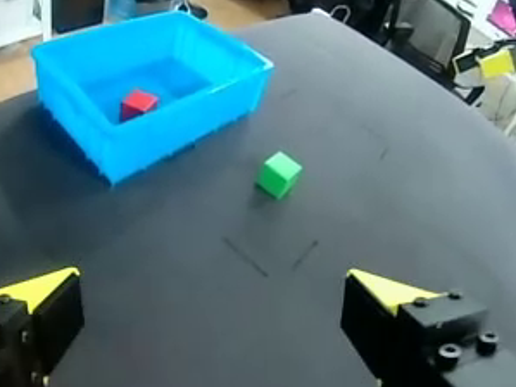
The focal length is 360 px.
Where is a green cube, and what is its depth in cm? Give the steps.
Location: (278, 175)
Edge pixels: (266, 194), (289, 156)
Size in pixels = √((289 - 266)² + (194 - 156)²) = 44 px
True size ≈ 4.5 cm
Depth = focal length × true size / size in pixels = 360 × 4.5 / 44 = 36.8 cm
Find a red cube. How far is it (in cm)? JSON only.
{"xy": [138, 101], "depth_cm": 37.3}
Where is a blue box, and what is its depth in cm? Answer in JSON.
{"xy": [97, 144], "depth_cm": 31.3}
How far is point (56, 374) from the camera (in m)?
0.195
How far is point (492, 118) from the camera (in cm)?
224.1
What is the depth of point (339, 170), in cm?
41.0
